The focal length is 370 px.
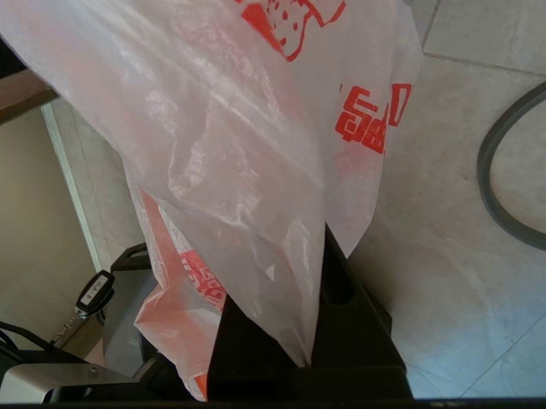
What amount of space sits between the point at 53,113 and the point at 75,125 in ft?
0.175

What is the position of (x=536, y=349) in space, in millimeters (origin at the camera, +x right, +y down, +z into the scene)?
(441, 244, 635)

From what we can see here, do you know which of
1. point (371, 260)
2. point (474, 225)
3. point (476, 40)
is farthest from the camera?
point (371, 260)

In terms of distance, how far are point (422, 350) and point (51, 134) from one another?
0.897m

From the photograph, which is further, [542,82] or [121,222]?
[121,222]

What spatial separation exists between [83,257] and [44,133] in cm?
38.3

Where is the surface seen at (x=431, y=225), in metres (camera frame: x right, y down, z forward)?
(0.242, 0.032, 0.574)

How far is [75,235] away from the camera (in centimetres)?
92.8

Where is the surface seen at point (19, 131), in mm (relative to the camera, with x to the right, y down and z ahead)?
(-502, -145, 687)

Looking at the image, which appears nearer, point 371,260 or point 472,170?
point 472,170

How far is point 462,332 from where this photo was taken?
67.6 centimetres

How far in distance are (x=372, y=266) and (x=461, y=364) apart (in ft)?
0.921

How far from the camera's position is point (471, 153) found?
0.488 metres

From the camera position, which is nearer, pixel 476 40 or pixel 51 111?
pixel 476 40

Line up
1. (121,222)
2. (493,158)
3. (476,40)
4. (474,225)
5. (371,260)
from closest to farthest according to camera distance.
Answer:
(476,40)
(493,158)
(474,225)
(371,260)
(121,222)

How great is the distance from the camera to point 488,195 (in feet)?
1.660

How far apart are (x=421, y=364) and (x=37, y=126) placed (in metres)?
0.936

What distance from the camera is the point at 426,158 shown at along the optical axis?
516 millimetres

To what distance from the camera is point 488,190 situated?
1.648ft

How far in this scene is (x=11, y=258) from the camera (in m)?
0.776

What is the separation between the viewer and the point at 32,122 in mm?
709

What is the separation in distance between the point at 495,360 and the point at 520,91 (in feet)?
1.650

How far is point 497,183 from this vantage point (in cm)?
49.8
